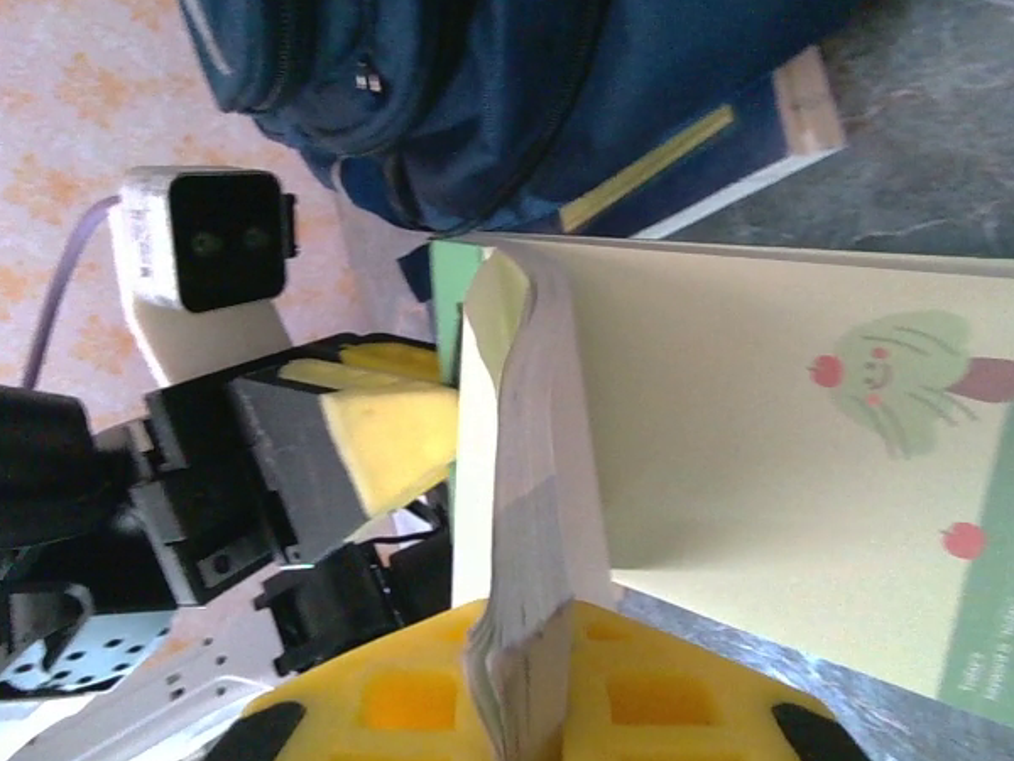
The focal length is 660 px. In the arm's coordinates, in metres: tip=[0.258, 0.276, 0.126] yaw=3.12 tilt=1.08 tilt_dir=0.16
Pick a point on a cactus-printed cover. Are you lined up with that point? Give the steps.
Cactus-printed cover: at (783, 472)
Spot straight below the gripper: (917, 447)
Offset right in the image ≈ -0.018 m
Offset up in the image ≈ -0.014 m
Image right, in the arm's axes = (cos(yaw), sin(yaw)) = (cos(3.12), sin(3.12)) = (-1.000, 0.022)
Image up, in the arm's axes = (-sin(yaw), cos(yaw)) = (-0.022, -1.000)
Move = offset right × image right + offset up × image up = -0.018 × (-1.000, 0.022) + (-0.014) × (-0.022, -1.000) = (0.018, 0.014) m
New position = tip + move = (0.258, 0.276) + (0.018, 0.014) = (0.276, 0.290) m
Length of the move = √(0.018² + 0.014²) = 0.023 m
Lined up (within 0.02 m)? 0.023 ≥ 0.02, so no
